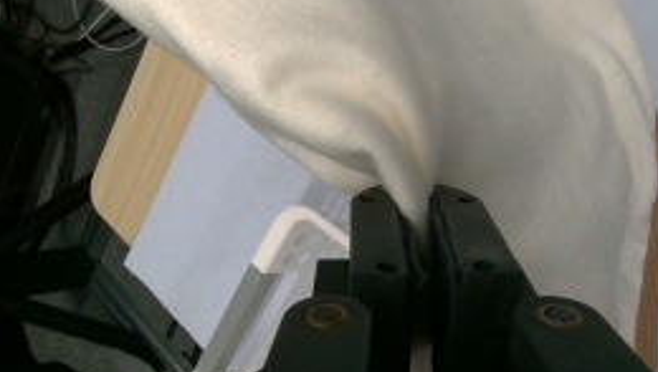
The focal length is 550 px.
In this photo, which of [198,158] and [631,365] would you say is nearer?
[631,365]

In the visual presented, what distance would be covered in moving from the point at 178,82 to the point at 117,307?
47.20 inches

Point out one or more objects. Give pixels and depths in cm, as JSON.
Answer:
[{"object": "cloth", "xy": [431, 72], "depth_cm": 12.0}]

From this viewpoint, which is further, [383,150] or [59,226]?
[59,226]

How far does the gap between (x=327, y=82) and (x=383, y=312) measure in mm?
45

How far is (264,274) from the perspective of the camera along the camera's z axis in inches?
11.63

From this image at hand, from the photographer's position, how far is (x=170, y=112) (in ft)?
1.519

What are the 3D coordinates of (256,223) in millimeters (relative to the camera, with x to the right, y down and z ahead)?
(-50, 27, 391)

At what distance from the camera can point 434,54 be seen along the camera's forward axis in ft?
0.407

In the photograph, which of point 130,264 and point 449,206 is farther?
point 130,264

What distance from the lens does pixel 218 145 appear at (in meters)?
0.409

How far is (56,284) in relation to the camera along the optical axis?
1477mm

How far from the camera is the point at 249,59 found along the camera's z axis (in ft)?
0.334

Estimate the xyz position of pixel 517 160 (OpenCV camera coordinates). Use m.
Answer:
(0.048, -0.006, 0.138)

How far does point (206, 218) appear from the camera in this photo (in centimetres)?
41.7

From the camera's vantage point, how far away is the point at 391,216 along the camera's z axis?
96mm

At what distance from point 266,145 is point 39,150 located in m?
1.439

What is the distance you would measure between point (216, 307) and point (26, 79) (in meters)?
1.387
